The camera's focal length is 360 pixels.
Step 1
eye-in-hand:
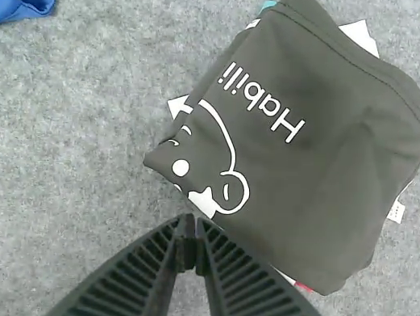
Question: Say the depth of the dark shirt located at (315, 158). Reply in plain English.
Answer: 24.8 centimetres, roughly.

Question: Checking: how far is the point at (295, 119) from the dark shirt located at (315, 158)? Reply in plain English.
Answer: My estimate is 3.0 centimetres.

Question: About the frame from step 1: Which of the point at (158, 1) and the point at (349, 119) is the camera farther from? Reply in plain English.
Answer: Farther: the point at (158, 1)

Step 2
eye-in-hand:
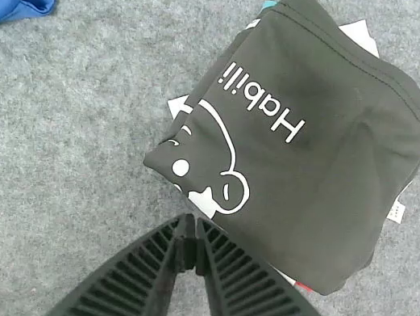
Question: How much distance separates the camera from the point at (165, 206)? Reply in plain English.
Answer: I'd say 29.5 centimetres.

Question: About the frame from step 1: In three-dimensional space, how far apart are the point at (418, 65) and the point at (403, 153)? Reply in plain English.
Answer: I get 14.6 centimetres.

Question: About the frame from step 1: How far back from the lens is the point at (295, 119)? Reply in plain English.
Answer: Looks like 25.2 centimetres.

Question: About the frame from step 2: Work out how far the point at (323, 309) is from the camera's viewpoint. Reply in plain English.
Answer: I'd estimate 33.3 centimetres.

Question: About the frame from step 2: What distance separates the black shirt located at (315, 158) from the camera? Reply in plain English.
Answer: 24.8 centimetres.

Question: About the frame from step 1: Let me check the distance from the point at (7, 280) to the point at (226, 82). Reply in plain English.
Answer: Close to 21.4 centimetres.

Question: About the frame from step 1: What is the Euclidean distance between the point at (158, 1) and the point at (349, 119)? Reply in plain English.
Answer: roughly 17.2 centimetres

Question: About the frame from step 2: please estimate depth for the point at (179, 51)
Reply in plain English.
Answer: Its depth is about 29.5 centimetres.

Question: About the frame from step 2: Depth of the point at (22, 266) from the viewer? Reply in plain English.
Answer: About 27.0 centimetres from the camera.

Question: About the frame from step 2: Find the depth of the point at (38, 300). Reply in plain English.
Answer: Roughly 27.3 centimetres.

